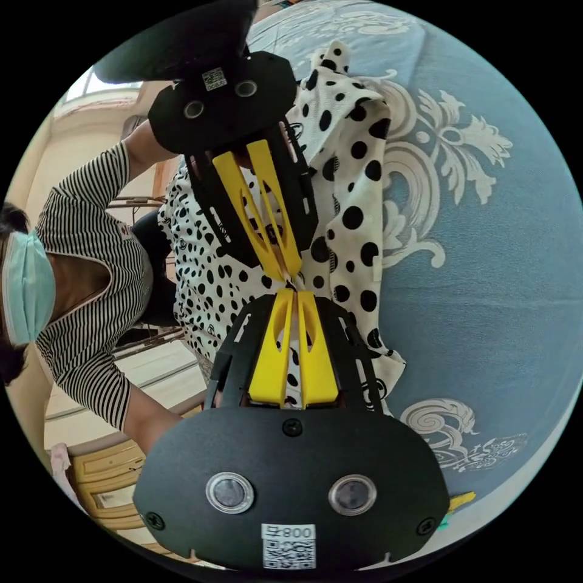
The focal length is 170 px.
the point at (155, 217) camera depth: 615 millimeters.
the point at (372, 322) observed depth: 210 millimeters.
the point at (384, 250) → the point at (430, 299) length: 86 millimeters.
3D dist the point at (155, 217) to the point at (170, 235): 161 millimeters.
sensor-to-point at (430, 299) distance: 171 millimeters.
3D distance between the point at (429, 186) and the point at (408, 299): 146 millimeters.
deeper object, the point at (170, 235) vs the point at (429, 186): The point at (170, 235).
